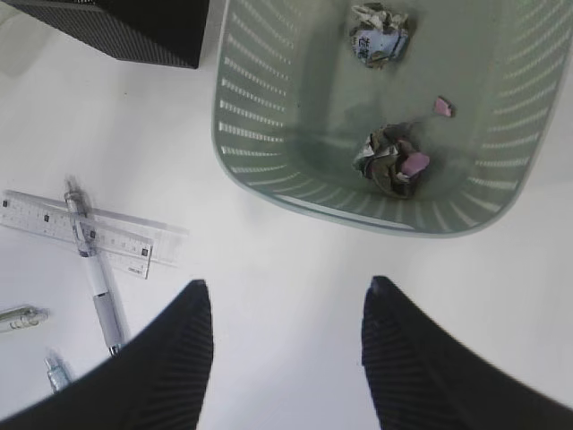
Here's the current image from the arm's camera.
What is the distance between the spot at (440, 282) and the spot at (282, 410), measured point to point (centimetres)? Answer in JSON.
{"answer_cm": 14.0}
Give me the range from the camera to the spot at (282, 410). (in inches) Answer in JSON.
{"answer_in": 12.1}
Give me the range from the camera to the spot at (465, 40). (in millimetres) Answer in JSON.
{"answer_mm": 276}
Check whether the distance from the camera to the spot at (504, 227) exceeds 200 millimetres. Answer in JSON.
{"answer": true}
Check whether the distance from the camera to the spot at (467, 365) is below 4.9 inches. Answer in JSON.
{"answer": true}
